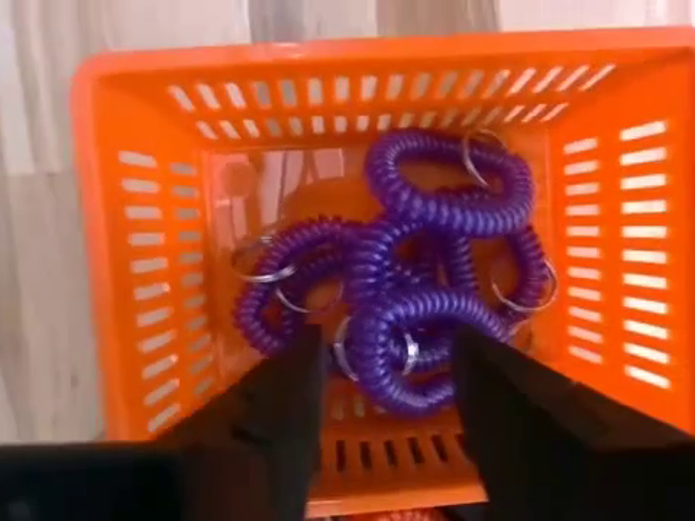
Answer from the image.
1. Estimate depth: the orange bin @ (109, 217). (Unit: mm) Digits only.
111
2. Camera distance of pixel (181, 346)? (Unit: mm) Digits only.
143
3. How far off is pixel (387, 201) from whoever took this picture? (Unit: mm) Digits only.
137
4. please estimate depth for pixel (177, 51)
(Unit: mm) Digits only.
109
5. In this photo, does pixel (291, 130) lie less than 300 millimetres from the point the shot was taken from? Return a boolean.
True
